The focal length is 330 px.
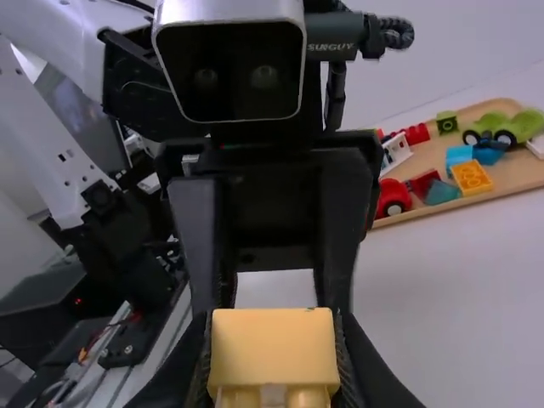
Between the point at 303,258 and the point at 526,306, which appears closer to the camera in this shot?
the point at 303,258

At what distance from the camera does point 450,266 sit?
0.34 m

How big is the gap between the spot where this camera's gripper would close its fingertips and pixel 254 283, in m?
0.38

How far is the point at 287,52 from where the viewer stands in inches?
3.75

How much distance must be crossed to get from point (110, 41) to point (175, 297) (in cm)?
33.5

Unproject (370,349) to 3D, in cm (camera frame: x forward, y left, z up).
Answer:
(6.9, -2.0, -3.0)

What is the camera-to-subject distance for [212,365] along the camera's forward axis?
0.266 ft

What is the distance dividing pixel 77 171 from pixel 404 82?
630 mm

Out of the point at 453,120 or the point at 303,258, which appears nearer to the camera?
the point at 303,258

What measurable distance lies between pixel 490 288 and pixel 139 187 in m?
1.12

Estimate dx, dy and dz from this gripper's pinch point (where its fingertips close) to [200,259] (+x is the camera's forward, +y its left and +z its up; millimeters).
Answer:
(20, 26, 17)

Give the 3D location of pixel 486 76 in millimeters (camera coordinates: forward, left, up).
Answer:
(659, -427, 264)

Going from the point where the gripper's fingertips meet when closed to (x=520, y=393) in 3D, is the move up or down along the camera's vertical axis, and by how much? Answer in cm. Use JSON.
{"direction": "down", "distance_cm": 9.2}

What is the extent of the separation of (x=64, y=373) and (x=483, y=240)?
1.826 feet

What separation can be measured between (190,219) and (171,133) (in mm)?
125

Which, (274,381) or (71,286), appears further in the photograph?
(71,286)

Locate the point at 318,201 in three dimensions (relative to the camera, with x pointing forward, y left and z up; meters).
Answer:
(0.134, -0.018, 0.003)

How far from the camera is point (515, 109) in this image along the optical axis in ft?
1.70

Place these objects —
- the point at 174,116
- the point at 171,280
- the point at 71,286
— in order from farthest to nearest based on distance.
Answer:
the point at 71,286, the point at 171,280, the point at 174,116

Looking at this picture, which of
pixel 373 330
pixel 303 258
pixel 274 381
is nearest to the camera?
pixel 274 381

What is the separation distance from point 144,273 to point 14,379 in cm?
146.5

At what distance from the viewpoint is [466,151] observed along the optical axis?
436mm

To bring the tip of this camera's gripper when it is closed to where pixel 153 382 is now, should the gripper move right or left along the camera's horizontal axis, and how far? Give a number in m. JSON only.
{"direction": "left", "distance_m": 0.022}

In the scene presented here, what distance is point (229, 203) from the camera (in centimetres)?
14.6

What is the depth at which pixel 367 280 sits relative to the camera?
0.37 metres

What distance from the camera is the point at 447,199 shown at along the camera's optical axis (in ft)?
1.31

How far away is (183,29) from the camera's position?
87mm
